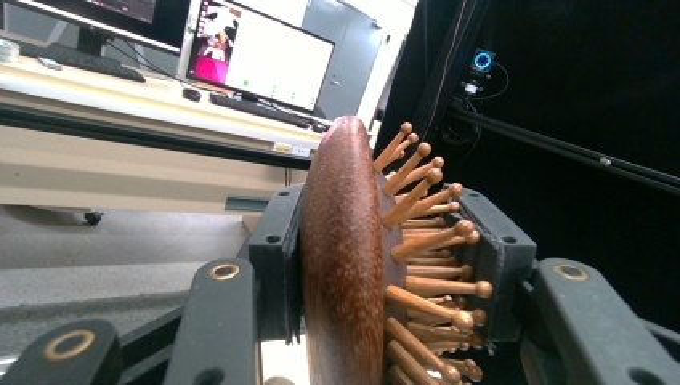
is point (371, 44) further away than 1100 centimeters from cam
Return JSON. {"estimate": false}
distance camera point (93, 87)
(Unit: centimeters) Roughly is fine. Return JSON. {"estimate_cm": 102}
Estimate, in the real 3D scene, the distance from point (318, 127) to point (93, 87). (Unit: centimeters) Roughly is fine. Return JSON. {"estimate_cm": 87}
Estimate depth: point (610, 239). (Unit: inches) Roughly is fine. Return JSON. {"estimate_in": 39}
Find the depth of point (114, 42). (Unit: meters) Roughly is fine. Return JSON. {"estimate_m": 1.44}
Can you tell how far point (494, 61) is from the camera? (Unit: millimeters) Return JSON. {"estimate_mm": 1325}
